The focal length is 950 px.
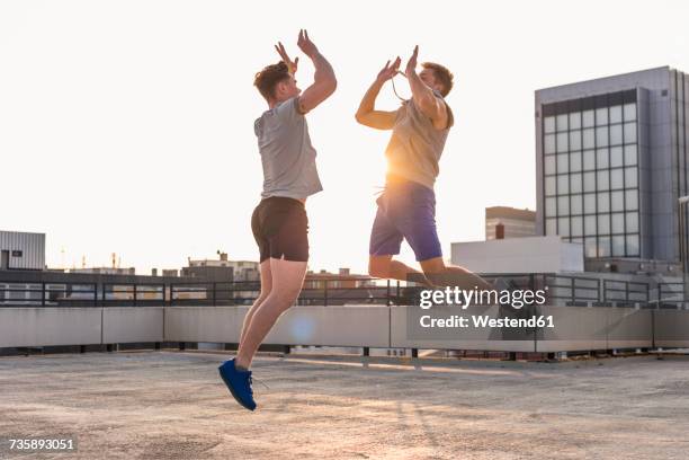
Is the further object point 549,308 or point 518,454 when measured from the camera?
point 549,308

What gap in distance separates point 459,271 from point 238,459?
1916 mm

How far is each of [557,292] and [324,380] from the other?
5081 centimetres

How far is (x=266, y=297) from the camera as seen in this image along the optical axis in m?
4.97

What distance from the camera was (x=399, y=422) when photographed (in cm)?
802

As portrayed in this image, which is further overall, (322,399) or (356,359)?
(356,359)

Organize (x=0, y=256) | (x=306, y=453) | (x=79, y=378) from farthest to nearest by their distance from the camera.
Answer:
(x=0, y=256)
(x=79, y=378)
(x=306, y=453)

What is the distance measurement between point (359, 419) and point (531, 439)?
1825 millimetres

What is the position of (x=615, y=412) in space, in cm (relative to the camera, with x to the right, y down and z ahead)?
(254, 171, 893)

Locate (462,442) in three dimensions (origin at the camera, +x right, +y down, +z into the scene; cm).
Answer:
(83, 149, 671)

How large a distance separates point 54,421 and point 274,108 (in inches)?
167

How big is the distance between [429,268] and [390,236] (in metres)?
0.38

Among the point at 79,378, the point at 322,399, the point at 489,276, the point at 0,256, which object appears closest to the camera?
the point at 322,399

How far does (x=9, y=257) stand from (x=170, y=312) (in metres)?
57.9

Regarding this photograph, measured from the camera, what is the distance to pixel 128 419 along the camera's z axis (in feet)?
26.2

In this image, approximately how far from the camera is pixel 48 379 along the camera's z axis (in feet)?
43.6

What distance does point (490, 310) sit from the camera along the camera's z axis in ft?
60.4

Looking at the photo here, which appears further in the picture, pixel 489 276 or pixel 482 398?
pixel 489 276

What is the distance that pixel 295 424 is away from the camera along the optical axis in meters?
7.79

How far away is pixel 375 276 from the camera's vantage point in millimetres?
5285

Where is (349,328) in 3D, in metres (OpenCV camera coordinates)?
(0.11, 2.07, 20.05)

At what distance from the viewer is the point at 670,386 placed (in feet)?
40.4

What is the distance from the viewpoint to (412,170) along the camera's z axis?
16.1 feet
